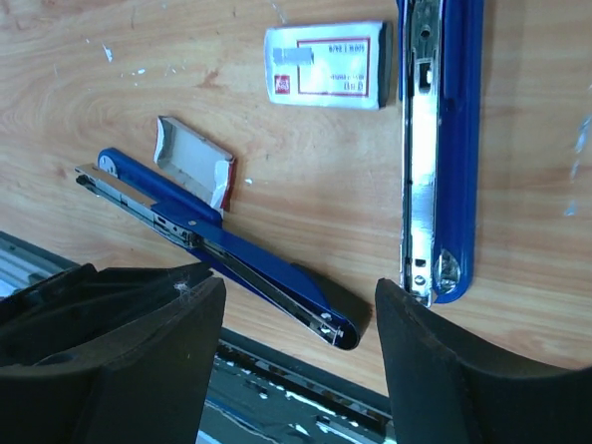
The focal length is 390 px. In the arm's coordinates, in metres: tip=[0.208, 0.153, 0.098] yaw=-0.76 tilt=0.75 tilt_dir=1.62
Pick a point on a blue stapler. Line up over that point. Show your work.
Blue stapler: pixel (440, 30)
Going straight down, the gripper lands at: (393, 223)
Error right in the picture ≈ 0.025 m
Error up in the picture ≈ 0.093 m
Picture right, in the arm's axes = (cos(yaw), sin(yaw)) = (cos(-0.76), sin(-0.76)) = (0.725, -0.689)
Picture up, in the arm's axes = (-sin(yaw), cos(yaw)) = (0.689, 0.725)
Move = error right × picture right + error up × picture up = 0.025 × (0.725, -0.689) + 0.093 × (0.689, 0.725) = (0.082, 0.050) m
New position = tip + move = (0.208, 0.153) + (0.082, 0.050) = (0.290, 0.203) m
Length of the move = √(0.082² + 0.050²) = 0.096 m
Lined up already (within 0.02 m)? 0.096 ≥ 0.02, so no
